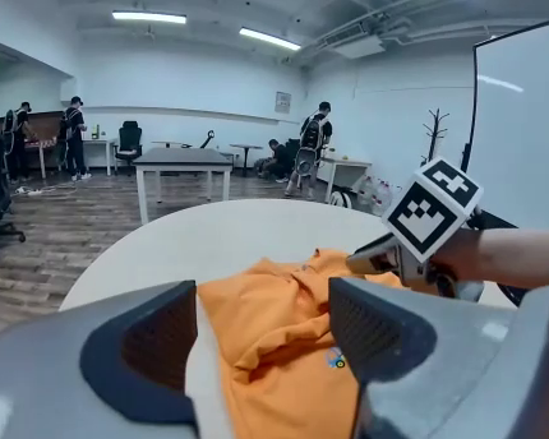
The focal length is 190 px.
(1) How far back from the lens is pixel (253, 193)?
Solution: 3372 millimeters.
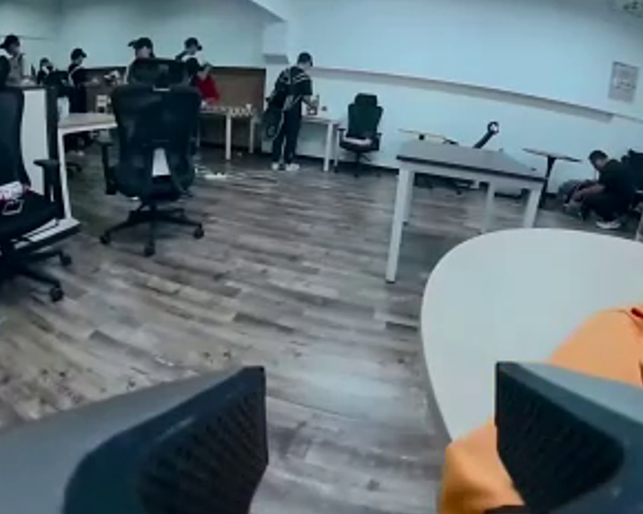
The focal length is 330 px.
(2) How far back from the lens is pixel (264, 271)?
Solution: 1975 millimeters.
